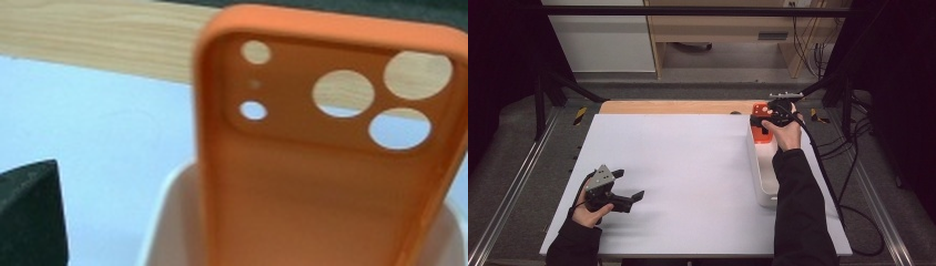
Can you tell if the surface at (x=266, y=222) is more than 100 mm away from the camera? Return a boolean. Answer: true
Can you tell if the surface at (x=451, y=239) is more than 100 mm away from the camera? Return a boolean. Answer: true
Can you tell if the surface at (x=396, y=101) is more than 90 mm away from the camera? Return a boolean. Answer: true
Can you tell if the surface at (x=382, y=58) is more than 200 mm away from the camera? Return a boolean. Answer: false
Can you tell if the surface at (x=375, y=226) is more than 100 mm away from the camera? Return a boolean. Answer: true
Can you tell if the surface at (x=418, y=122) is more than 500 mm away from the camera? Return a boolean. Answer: false
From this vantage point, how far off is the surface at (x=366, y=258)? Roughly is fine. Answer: 164 mm.
